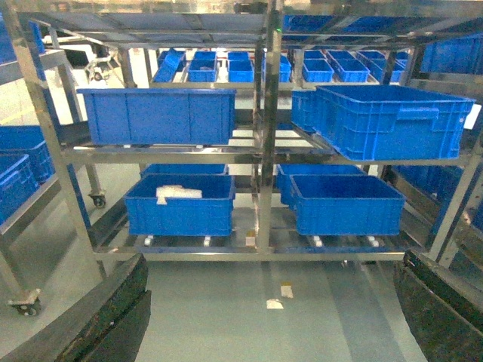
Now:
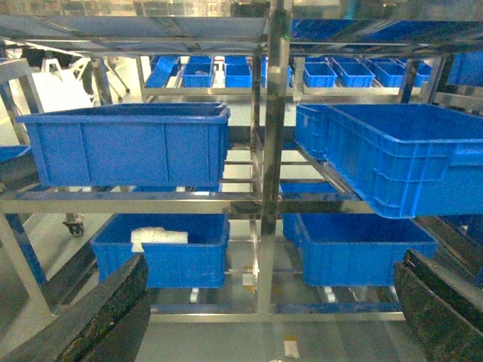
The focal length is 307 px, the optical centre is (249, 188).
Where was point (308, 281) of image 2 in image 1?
[299, 231]
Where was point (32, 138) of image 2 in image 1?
[88, 106]
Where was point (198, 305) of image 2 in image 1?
[210, 248]
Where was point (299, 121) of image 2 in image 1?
[294, 103]
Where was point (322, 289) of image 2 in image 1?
[311, 238]
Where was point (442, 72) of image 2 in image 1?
[416, 61]
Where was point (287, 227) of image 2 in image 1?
[284, 195]
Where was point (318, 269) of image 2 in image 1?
[308, 221]
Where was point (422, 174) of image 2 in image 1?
[377, 126]
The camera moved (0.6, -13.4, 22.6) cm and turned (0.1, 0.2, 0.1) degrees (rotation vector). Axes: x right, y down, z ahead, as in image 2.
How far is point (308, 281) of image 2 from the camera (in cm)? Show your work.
In image 1: (299, 231)
Lens distortion: small
With the camera's turn undone = (299, 231) rotated by (-0.1, -0.2, -0.1) degrees = (298, 231)
Shift in y = 231 - 281 = -50 px
Pixels from centre = 231 - 188 = 43 px
Depth = (focal length × move down - pixels from centre × move ahead) / shift = (307 × (-13.4) - 43 × 22.6) / (-50) = (-4113.8 - 971.8) / (-50) = -5085.6 / (-50) = 101.7 cm
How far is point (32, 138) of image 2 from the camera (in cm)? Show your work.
In image 1: (88, 106)
Lens distortion: small
With the camera's turn undone = (88, 106) rotated by (-0.1, -0.2, -0.1) degrees = (87, 107)
Shift in x = 87 - 32 = 55 px
Pixels from centre = 87 - 249 = -162 px
Depth = (focal length × move right - pixels from centre × move ahead) / shift = (307 × 0.6 - (-162) × 22.6) / 55 = (184.2 - (-3661.2)) / 55 = 3845.4 / 55 = 69.9 cm
